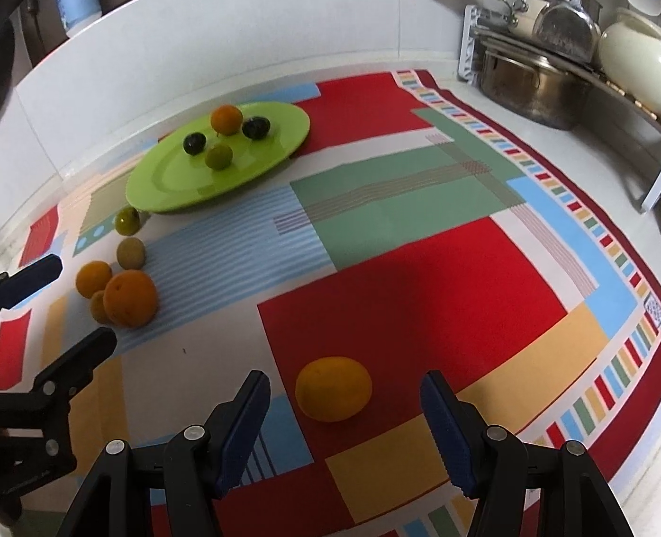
[request] How far do you reckon the green plate @ 166,179 is from the lone yellow-orange fruit @ 334,389? (Unit: centimeters) Just the number.
[reply] 29.2
[request] In this picture, how far from the camera is the green plate @ 166,179? (Unit: centimeters) Just the number.
[reply] 28.1
[request] Estimate the camera's range to point 279,209. (Unit: centimeters) Just the number.
[reply] 23.0
[request] Quick check: how far is point 186,237 from point 296,436? (Unit: centimeters) Just the number.
[reply] 18.0
[request] Tell me whether the lone yellow-orange fruit @ 334,389 is closer to the camera than point 326,237. Write 1 for yes and 0 for no.
[reply] 1
